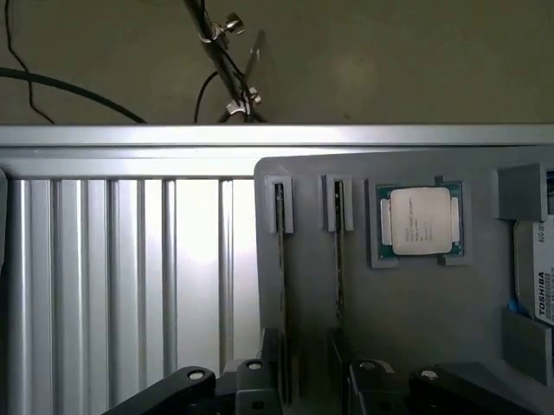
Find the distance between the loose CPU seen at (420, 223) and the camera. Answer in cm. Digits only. 21.2
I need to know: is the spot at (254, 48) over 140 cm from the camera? No.
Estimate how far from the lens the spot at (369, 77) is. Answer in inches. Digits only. 42.8
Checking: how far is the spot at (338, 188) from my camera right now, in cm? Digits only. 20.7
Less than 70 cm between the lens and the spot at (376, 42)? No.
